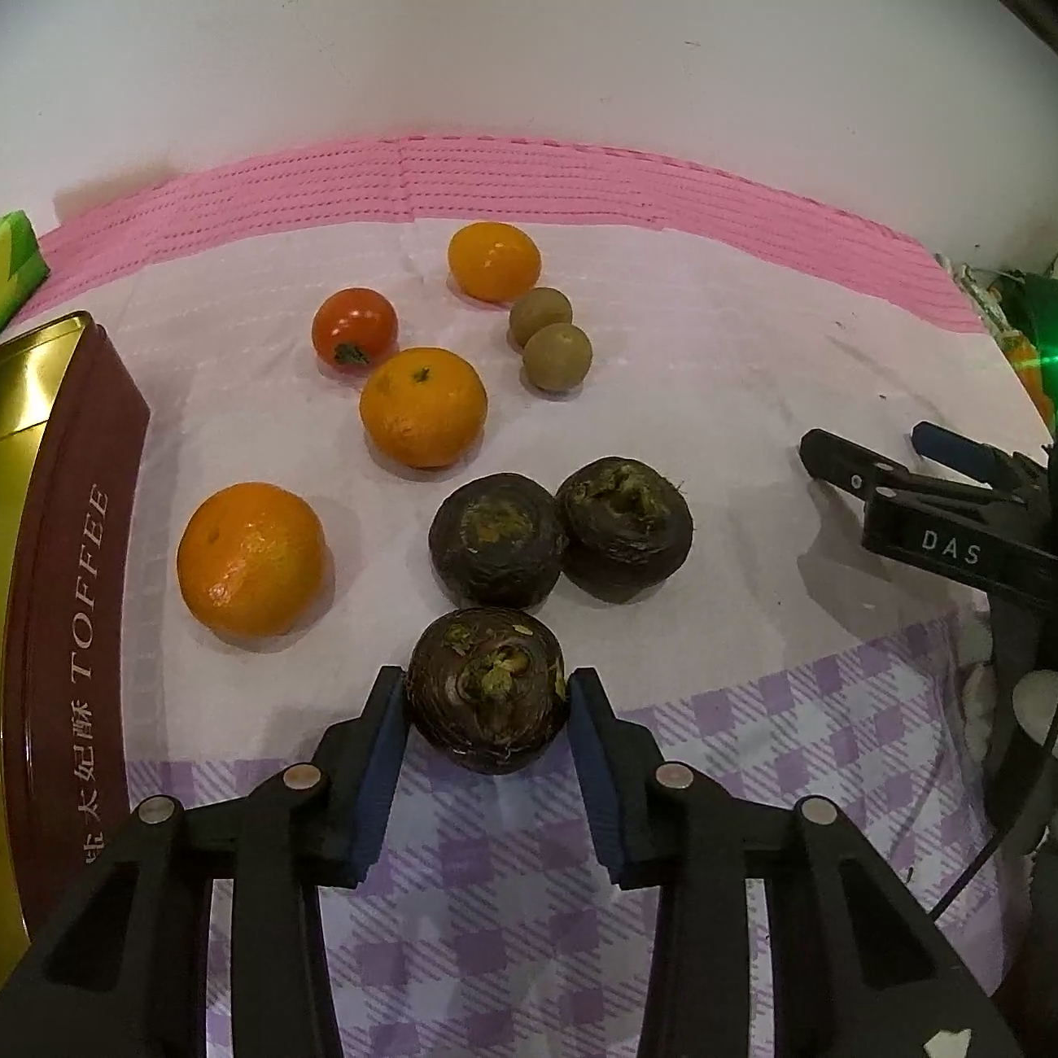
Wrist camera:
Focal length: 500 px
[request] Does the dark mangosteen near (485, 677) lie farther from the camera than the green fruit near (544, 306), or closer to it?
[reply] Closer
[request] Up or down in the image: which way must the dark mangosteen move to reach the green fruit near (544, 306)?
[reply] Up
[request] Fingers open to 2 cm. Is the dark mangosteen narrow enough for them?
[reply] No
